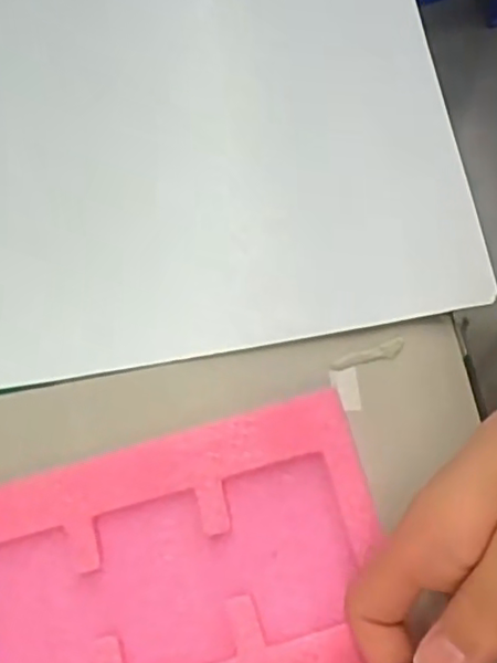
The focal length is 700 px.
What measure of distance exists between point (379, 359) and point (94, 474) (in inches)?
5.13

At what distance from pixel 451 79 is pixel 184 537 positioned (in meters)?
1.070

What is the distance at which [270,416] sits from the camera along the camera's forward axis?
28.9cm

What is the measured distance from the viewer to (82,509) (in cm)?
28.5

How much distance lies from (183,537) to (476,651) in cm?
12.0

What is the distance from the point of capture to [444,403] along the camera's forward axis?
29.9cm

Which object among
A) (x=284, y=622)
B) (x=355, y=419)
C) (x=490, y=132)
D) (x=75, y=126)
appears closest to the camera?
(x=284, y=622)

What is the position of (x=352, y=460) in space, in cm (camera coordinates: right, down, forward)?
(4.2, 5.3, 28.3)

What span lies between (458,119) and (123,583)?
108.5 centimetres

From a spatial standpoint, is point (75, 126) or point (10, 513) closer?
point (10, 513)

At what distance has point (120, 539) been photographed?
0.284 m

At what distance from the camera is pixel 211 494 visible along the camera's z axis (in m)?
0.283

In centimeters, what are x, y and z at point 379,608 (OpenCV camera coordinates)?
(4.5, 9.6, 24.0)

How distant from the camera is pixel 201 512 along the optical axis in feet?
0.923

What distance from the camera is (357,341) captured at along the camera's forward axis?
0.309 meters

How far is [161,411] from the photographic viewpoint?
0.313 meters

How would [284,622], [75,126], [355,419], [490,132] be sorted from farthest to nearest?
[490,132] > [75,126] > [355,419] > [284,622]

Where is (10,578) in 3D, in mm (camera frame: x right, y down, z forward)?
(-95, 99, 283)

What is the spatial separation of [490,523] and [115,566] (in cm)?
15.0

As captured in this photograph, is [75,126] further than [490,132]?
No

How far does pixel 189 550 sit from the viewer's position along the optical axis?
0.280 m
